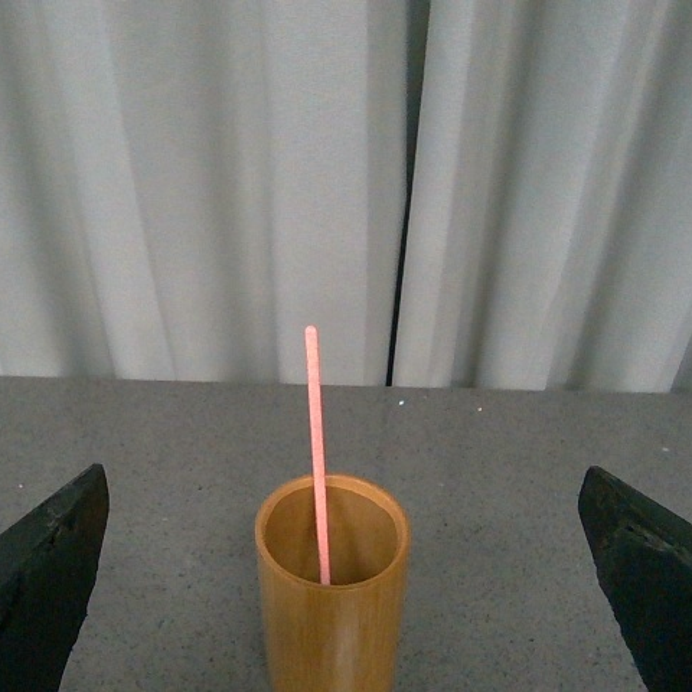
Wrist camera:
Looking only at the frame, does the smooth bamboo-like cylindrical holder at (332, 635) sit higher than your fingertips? no
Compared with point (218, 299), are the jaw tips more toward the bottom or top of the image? bottom
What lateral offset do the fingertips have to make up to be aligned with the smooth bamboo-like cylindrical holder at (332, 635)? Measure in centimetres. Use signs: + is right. 1.4
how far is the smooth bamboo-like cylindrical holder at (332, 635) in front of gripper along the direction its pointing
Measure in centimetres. 9.7
